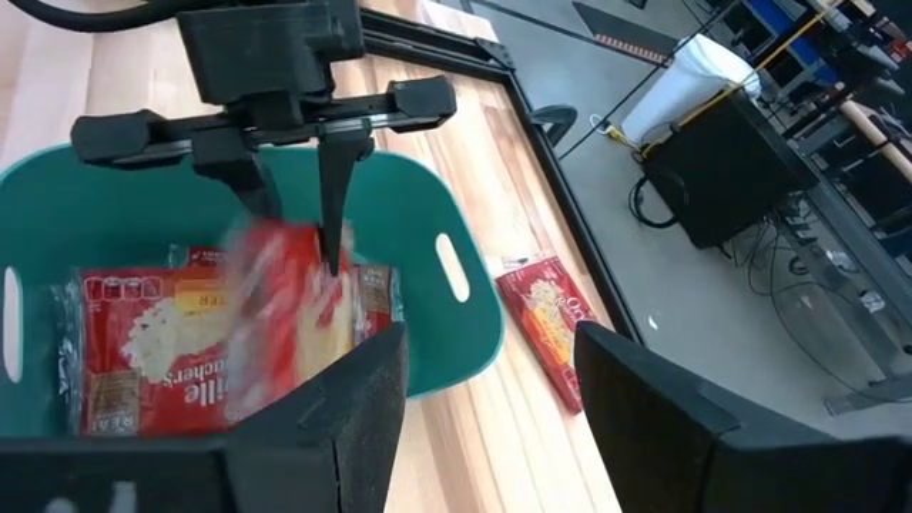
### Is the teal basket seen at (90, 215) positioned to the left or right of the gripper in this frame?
left

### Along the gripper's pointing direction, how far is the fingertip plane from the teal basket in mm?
182 mm

